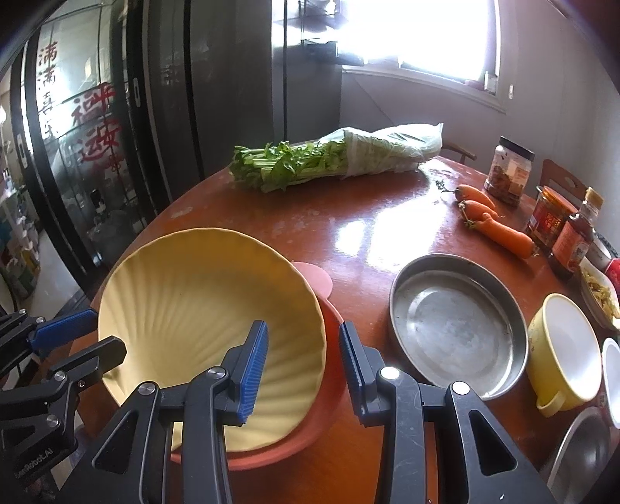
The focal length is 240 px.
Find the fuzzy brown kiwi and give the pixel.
The camera can't see the fuzzy brown kiwi from here.
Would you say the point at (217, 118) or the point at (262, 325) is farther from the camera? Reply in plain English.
The point at (217, 118) is deeper.
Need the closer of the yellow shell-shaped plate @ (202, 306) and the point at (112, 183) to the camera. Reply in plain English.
The yellow shell-shaped plate @ (202, 306) sits closer.
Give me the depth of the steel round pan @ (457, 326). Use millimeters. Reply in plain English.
The depth is 169mm.
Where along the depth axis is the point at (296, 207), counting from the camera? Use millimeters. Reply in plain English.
The point at (296, 207) sits about 295mm away.
